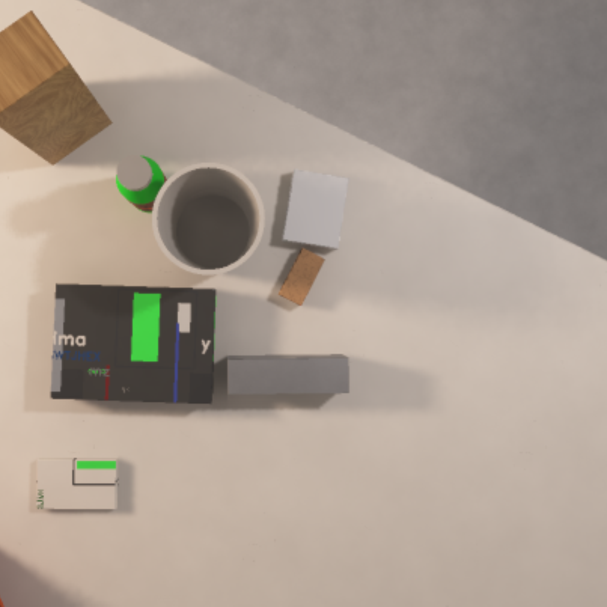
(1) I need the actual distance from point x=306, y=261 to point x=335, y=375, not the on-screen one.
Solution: Around 11.7 cm.
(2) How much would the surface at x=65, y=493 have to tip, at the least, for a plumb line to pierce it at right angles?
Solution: Around 0 degrees.
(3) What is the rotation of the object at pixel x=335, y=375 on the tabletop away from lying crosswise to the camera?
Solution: Around 1 degree.
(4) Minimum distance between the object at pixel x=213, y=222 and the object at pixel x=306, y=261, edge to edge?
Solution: Around 4.6 cm.
